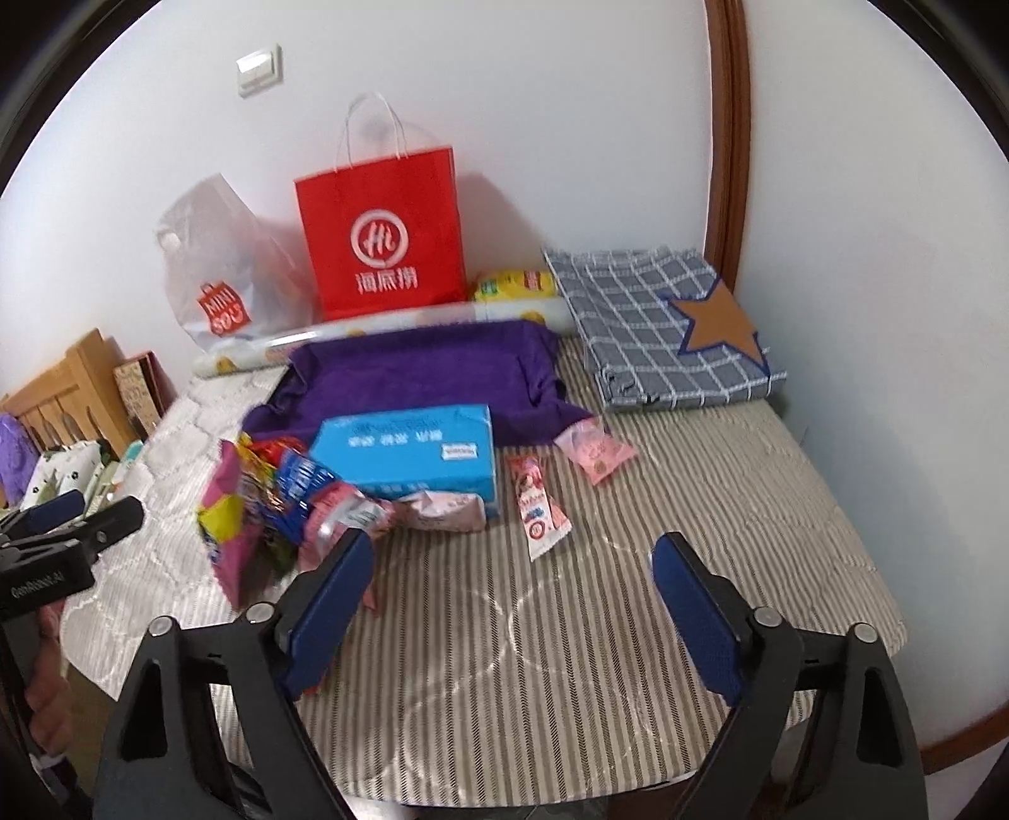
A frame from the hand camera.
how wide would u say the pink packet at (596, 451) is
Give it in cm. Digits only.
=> 4
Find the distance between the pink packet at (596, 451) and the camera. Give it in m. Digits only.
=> 0.34
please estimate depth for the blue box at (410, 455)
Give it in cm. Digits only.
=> 29
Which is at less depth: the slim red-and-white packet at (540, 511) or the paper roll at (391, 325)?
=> slim red-and-white packet
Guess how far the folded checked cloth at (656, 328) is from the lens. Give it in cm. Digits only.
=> 48
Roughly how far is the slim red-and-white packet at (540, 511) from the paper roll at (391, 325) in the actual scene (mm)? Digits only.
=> 357
